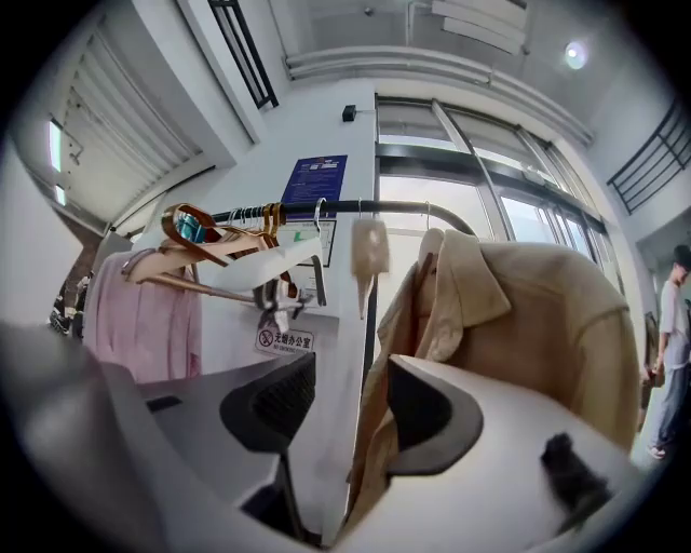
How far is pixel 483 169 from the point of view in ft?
3.33

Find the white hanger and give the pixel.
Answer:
[283,264]

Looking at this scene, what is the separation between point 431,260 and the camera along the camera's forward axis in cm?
27.3

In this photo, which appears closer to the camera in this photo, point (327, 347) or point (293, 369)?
point (293, 369)

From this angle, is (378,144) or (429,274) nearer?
(429,274)

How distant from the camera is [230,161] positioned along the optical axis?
104.4 cm

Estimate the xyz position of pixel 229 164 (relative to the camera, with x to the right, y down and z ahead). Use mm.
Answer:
(-1013, -952, 1068)

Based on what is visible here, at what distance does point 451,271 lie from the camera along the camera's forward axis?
0.15m

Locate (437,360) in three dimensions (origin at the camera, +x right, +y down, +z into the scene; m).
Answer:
(0.084, 0.079, 0.129)

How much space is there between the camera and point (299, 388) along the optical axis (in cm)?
7.6

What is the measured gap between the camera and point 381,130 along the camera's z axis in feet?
5.84

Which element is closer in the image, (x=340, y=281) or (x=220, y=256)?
(x=220, y=256)

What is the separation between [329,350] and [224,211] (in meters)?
1.03

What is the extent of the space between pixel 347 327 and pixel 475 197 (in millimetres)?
1486

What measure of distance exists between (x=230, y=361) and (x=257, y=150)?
1518mm

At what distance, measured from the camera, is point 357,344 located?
1.691ft

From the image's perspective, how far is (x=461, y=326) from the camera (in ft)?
0.42

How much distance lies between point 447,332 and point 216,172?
73.85 inches
